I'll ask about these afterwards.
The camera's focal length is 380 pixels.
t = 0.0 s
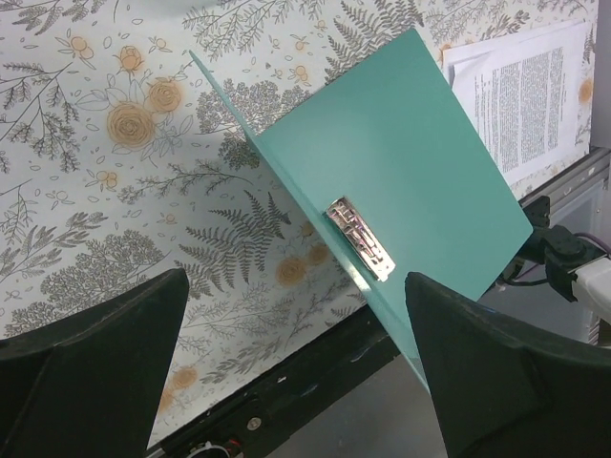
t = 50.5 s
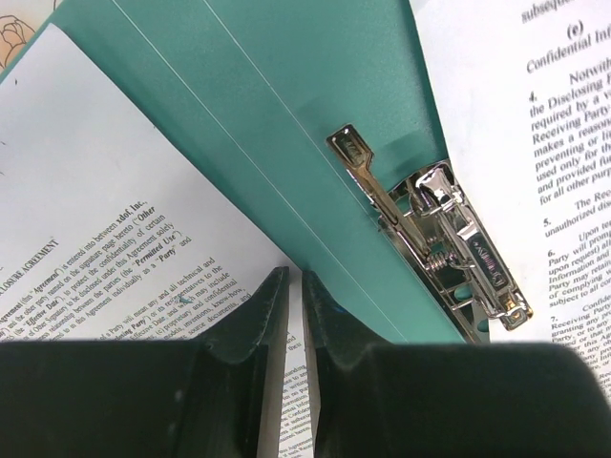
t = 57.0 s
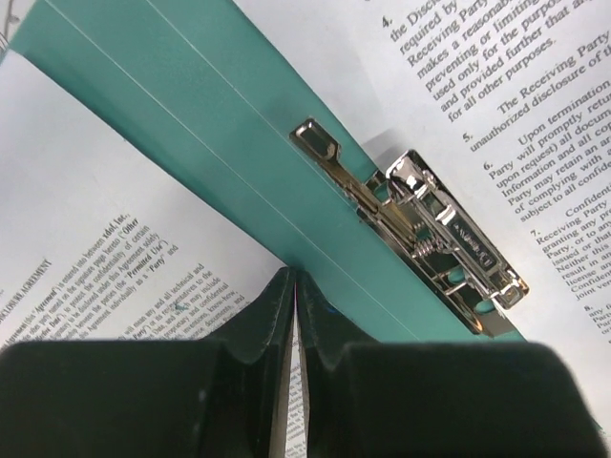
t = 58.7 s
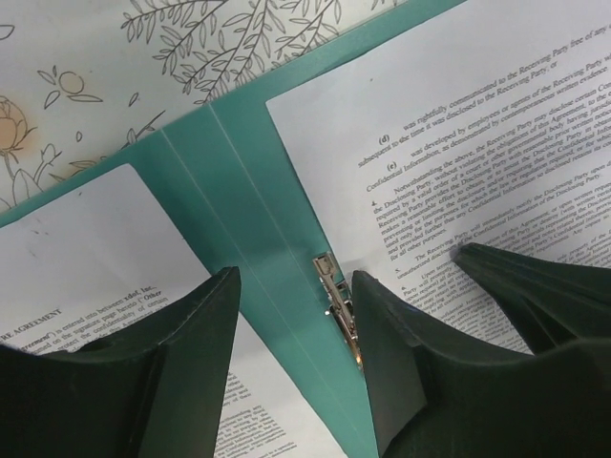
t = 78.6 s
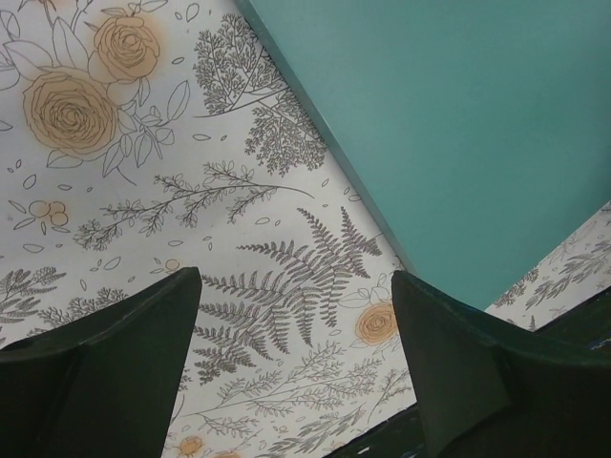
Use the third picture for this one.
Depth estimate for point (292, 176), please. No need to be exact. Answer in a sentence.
It's roughly 12 cm from the lens.
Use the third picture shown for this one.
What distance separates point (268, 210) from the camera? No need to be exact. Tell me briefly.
Maybe 13 cm.
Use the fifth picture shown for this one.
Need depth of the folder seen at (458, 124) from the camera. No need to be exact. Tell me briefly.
Depth: 22 cm.
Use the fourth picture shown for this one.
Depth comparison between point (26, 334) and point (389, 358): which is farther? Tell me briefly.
Point (26, 334), I'd say.
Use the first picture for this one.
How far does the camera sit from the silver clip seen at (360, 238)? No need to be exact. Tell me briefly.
40 cm, roughly.
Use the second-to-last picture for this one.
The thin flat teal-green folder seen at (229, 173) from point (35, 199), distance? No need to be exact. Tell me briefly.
About 8 cm.
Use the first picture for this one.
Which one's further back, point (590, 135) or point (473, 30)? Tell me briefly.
Probably point (590, 135).
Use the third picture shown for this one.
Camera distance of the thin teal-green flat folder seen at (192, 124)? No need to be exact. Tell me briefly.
About 12 cm from the camera.
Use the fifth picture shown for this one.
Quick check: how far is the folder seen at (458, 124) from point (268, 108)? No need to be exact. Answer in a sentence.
The distance is about 11 cm.
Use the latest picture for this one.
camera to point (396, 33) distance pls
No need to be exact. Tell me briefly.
Depth: 19 cm.
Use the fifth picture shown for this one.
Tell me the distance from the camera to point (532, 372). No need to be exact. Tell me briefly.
Estimated at 6 cm.
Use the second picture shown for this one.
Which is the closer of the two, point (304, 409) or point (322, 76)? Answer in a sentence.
I'd say point (322, 76).
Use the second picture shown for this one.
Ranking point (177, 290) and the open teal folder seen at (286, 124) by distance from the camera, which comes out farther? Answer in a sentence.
I think point (177, 290).
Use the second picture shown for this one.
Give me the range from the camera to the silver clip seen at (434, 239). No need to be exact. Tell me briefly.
Maybe 14 cm.
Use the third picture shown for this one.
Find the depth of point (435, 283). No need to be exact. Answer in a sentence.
It's about 14 cm away.
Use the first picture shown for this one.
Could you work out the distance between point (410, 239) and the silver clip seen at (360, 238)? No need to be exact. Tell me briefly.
approx 7 cm
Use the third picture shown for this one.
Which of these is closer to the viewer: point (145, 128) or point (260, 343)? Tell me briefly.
Point (260, 343), I think.
